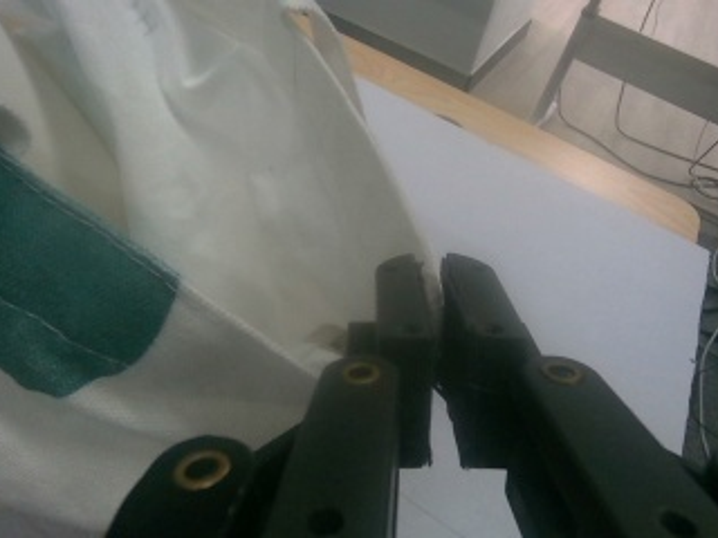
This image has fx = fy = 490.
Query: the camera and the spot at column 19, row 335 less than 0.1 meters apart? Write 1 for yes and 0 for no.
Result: 0
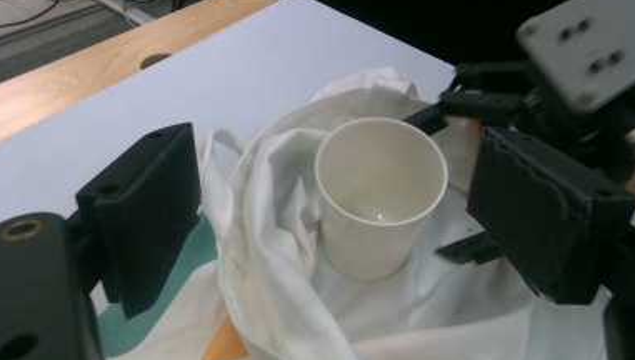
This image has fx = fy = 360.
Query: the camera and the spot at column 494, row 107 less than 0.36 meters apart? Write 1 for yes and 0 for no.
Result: 1
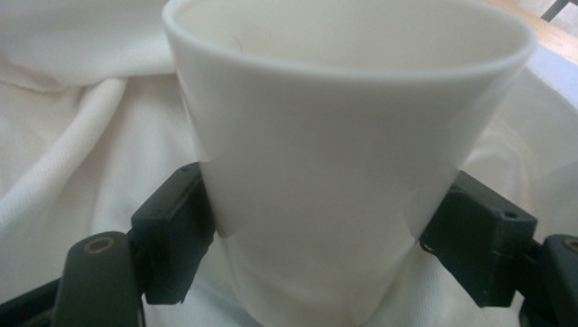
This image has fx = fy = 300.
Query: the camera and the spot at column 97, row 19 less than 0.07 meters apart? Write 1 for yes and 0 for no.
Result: 0
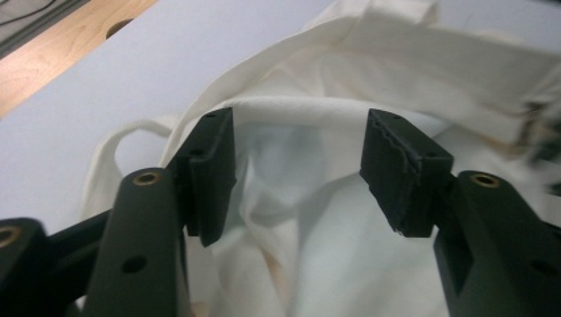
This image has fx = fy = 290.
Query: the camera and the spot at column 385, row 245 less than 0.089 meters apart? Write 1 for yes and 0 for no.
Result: 0
